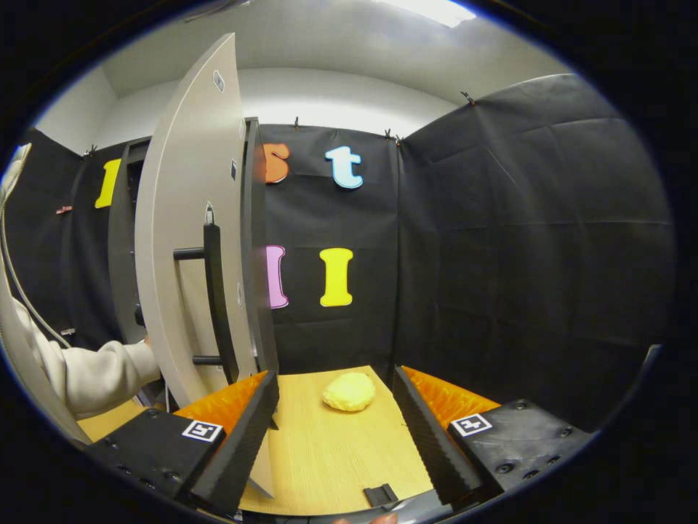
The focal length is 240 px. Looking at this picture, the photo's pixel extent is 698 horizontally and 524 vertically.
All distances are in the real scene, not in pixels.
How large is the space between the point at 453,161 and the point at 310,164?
27.98 inches

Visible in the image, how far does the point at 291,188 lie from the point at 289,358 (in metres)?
0.995

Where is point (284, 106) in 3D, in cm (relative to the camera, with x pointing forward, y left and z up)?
(111.8, 37.7, 111.7)

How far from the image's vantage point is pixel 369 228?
1.238 meters

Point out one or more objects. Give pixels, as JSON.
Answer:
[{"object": "light-coloured sleeve", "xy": [96, 367]}, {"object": "wooden tabletop", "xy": [329, 458]}, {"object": "pale cabinet door", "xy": [183, 240]}]

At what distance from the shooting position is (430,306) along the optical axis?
1054 millimetres

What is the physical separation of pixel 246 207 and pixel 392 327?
1125mm

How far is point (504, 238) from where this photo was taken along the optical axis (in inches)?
26.02

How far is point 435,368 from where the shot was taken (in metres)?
0.964

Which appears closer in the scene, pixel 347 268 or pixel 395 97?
pixel 347 268

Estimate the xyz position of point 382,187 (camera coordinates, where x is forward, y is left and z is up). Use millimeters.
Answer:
(1259, -198, 481)

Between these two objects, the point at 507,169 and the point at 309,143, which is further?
the point at 309,143

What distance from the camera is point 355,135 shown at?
1.217 m

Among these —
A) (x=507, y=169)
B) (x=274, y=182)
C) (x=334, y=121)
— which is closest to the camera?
(x=507, y=169)

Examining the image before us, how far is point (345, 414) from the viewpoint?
0.624 meters

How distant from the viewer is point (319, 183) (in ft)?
3.740

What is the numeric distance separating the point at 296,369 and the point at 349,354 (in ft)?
1.033

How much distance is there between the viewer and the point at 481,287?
76.5cm
